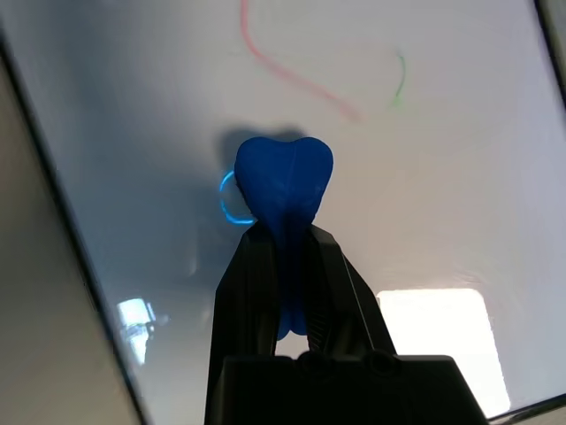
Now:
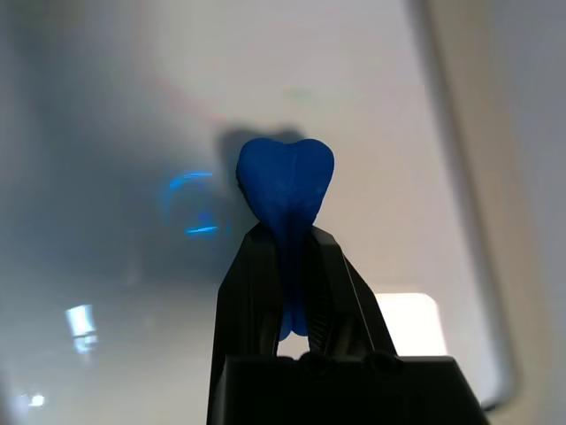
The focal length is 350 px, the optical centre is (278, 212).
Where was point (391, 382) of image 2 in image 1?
on the gripper
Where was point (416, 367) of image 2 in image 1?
on the gripper
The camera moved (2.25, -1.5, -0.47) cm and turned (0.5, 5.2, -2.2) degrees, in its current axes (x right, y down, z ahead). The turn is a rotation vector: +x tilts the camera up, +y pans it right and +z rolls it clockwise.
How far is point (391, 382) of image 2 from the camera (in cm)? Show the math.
Same point in image 1: it moves with the camera, so can't triangulate
Estimated depth: about 6.2 cm
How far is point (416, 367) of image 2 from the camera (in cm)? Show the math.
Same point in image 1: it moves with the camera, so can't triangulate
Estimated depth: about 6.5 cm
